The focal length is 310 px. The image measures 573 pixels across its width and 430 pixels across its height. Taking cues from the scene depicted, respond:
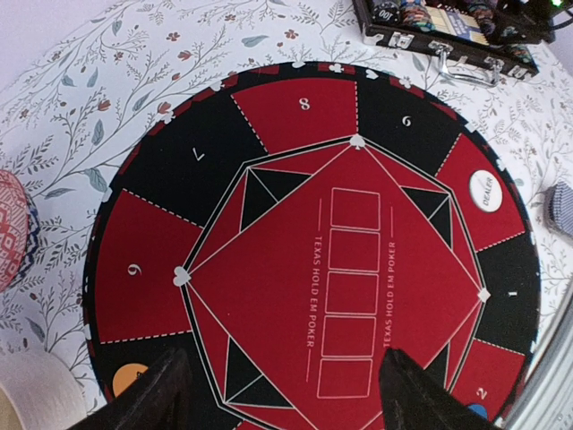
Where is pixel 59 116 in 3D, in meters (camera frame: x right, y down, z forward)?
(-0.255, -0.109, 0.271)

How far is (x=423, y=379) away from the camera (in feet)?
0.224

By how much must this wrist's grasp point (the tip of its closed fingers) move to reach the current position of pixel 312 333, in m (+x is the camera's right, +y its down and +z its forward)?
(0.023, 0.048, 0.142)

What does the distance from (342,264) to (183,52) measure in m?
0.283

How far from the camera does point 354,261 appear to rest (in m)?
0.254

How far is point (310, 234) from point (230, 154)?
0.331 ft

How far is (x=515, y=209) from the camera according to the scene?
28.2 cm

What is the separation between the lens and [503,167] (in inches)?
11.67

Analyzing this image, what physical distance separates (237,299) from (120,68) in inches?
11.26

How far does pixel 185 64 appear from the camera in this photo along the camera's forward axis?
11.70 inches

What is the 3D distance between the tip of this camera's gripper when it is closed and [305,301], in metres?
0.151

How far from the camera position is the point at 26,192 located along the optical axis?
0.653ft

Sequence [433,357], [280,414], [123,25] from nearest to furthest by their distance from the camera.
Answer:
[280,414] → [433,357] → [123,25]

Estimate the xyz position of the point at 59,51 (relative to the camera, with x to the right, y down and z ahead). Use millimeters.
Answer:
(-304, -217, 296)

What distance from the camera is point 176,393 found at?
0.266 ft

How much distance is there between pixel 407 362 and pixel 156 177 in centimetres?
24.9

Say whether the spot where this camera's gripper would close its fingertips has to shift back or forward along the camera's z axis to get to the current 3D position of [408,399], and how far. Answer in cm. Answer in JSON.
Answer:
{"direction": "back", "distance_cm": 2.5}

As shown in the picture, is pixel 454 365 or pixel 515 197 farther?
pixel 515 197

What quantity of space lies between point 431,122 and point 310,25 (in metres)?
0.187

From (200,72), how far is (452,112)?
288 mm

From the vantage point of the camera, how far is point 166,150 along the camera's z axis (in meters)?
0.267

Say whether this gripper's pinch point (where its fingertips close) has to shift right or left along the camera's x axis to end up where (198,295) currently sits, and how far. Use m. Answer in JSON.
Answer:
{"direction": "left", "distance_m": 0.070}

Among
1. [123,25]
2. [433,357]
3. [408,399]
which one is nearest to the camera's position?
[408,399]

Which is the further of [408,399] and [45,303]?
[45,303]

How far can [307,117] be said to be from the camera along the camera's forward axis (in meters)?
0.287

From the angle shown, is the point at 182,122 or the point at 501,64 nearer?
the point at 182,122

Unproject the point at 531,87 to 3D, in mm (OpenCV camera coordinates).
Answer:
(396, -199, 349)
